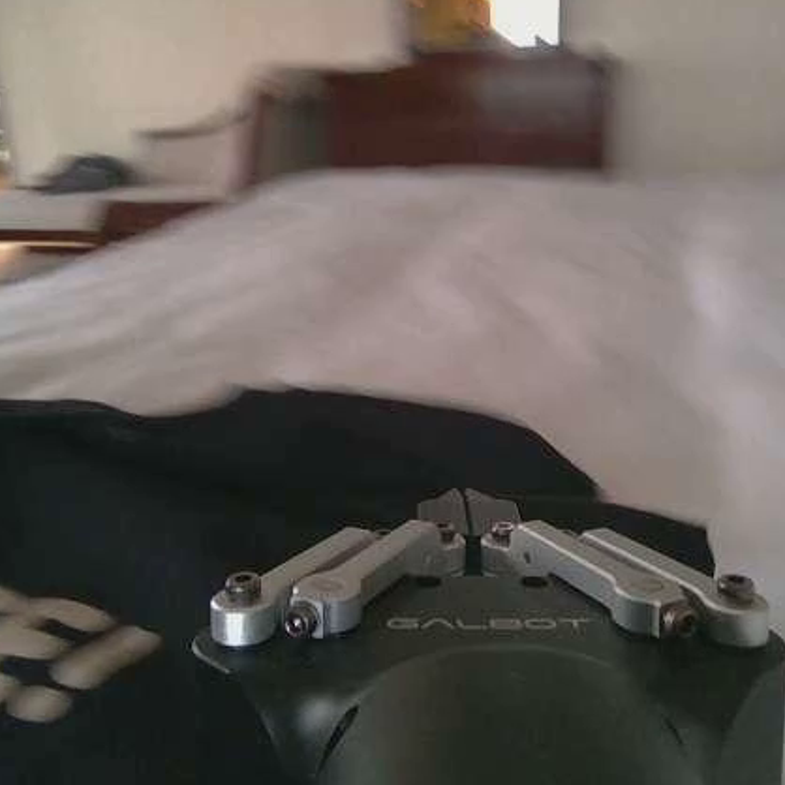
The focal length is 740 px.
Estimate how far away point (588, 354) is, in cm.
50.6
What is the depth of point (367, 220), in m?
0.96
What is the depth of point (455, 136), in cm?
283.8
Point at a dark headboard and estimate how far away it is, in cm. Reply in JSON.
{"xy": [449, 107], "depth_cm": 280.9}
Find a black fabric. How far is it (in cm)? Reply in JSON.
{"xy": [94, 506], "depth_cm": 33.7}
